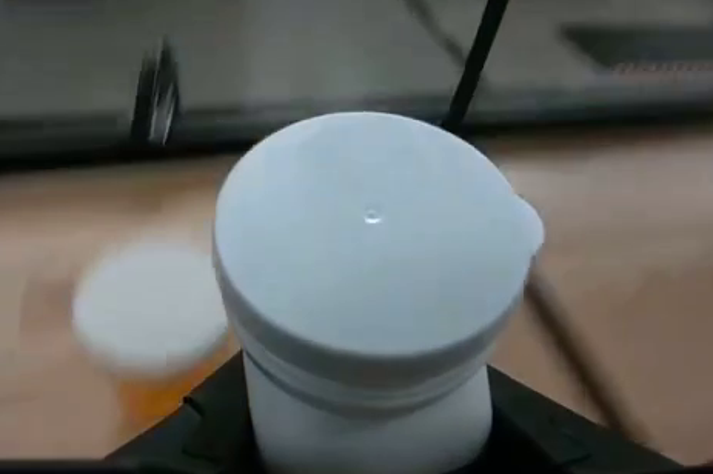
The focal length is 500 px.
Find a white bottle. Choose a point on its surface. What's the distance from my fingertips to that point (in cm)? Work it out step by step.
Where the fingertips would meet: pixel (363, 365), depth ~ 11.0 cm
White bottle: pixel (368, 297), depth ~ 5.9 cm
Forward = object depth - fingertip depth = 5.9 - 11.0 = -5.1 cm
Right of the fingertips ~ -0.4 cm
Down from the fingertips ~ -1.7 cm
Total distance = sqrt(forward**2 + right**2 + down**2) = sqrt((-5.1)**2 + (-0.4)**2 + (-1.7)**2) = 5.4 cm
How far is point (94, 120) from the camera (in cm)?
27.5
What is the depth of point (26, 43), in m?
1.93
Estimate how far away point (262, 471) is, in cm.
7.8
